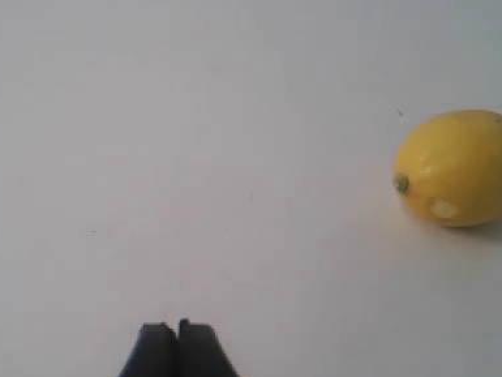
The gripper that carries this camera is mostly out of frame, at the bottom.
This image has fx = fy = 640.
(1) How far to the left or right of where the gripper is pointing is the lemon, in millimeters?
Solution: 131 millimetres to the right.
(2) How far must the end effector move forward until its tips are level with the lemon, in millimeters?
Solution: 173 millimetres.
